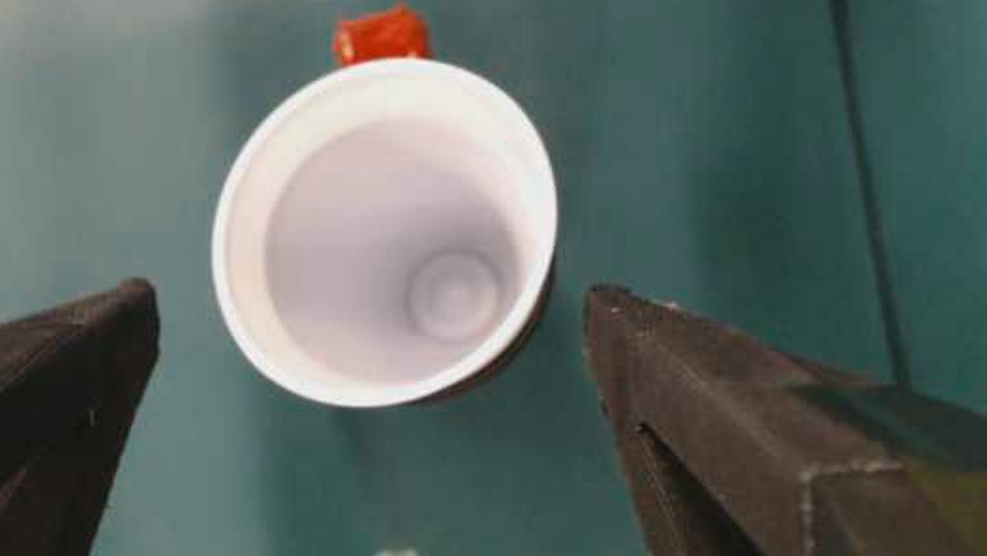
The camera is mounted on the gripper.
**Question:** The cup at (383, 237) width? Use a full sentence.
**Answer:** The cup at (383, 237) is roughly 2.9 inches across.

